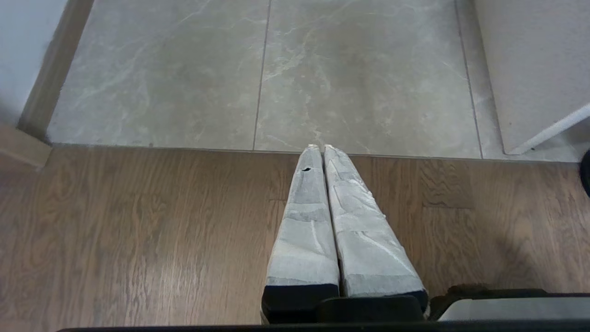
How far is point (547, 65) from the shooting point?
2.143 feet

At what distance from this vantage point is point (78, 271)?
0.714 metres

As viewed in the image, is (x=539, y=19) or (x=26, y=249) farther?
(x=26, y=249)

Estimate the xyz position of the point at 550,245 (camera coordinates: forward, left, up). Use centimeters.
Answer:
(71.3, -61.3, -17.4)

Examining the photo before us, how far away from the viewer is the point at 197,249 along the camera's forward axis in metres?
0.724

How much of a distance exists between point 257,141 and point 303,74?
254 mm

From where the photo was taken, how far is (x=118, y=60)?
0.919 metres

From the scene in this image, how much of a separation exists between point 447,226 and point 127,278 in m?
0.779

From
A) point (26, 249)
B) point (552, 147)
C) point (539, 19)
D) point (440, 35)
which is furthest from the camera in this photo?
point (440, 35)

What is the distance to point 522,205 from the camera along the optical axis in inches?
29.33

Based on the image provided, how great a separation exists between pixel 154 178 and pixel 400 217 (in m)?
0.642

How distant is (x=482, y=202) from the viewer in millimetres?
751

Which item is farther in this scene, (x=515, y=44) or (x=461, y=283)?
(x=515, y=44)

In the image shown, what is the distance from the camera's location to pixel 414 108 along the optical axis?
0.842 metres

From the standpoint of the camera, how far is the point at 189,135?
2.714 ft

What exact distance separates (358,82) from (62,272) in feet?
2.983

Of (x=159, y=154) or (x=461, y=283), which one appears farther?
(x=159, y=154)

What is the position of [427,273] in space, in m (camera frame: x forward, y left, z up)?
(0.700, -0.311, -0.237)

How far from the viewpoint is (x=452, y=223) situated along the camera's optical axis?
0.736 meters

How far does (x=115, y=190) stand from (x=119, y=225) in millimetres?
94

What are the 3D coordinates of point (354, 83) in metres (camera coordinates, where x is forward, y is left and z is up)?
(0.875, -0.175, 0.260)

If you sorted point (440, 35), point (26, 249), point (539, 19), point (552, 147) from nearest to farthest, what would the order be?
point (539, 19)
point (26, 249)
point (552, 147)
point (440, 35)

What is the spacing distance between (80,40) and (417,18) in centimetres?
107.9
